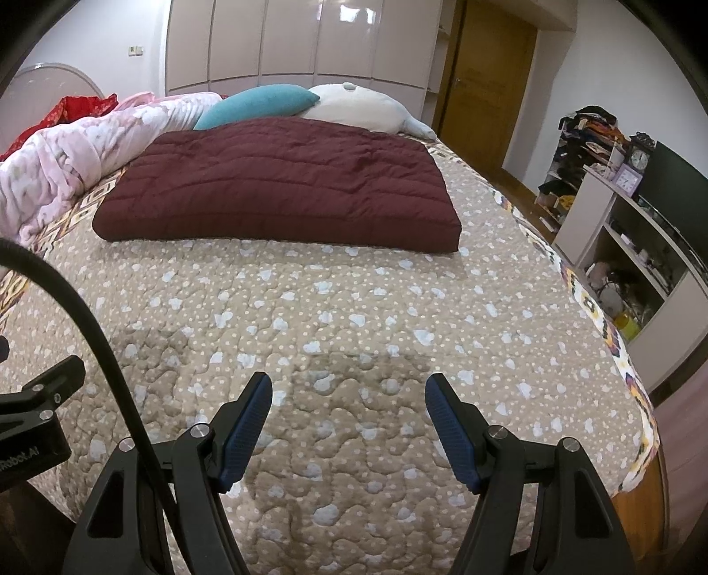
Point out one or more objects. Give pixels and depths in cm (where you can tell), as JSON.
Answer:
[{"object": "wardrobe", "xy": [288, 40]}, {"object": "bedspread", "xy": [354, 301], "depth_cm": 24.4}]

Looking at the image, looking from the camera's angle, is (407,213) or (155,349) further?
(407,213)

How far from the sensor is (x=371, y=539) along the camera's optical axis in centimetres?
11.9

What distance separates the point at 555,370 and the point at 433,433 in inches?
6.00

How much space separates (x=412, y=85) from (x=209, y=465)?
2308mm

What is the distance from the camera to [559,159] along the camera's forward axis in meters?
1.417

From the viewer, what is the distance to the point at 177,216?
0.258m

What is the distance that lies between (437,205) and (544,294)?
180 mm

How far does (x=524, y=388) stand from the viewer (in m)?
0.194

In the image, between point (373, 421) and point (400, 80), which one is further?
point (400, 80)

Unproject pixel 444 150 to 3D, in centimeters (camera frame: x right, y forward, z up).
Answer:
(32.7, 78.9, 53.5)

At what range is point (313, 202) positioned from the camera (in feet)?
0.879

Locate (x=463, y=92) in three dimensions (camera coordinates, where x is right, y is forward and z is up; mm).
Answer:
(1140, 1916, 2124)

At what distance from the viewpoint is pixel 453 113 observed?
2106 mm

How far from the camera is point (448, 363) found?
0.209 m

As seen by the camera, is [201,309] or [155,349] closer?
[155,349]

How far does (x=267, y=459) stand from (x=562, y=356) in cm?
29.0

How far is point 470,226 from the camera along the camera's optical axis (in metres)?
0.374
